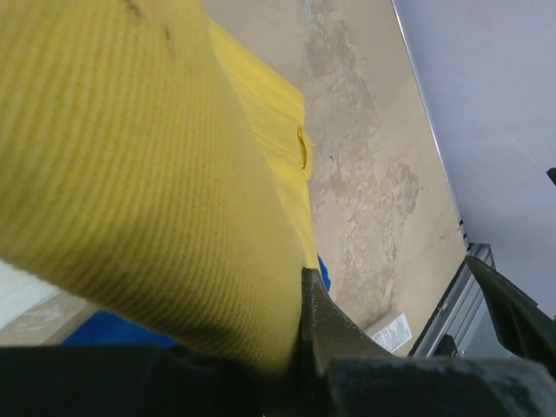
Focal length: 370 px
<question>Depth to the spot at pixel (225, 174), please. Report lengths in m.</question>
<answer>0.074 m from the camera.</answer>
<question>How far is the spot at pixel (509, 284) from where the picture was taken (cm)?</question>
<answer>Its depth is about 22.9 cm.</answer>
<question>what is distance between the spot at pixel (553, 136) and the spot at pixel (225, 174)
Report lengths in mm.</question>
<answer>Close to 568 mm.</answer>
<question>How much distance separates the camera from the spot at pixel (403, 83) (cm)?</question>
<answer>Somewhere near 48.2 cm.</answer>
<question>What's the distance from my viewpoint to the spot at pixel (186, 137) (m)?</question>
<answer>Somewhere near 0.067 m.</answer>
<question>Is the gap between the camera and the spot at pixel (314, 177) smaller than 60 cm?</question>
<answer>yep</answer>
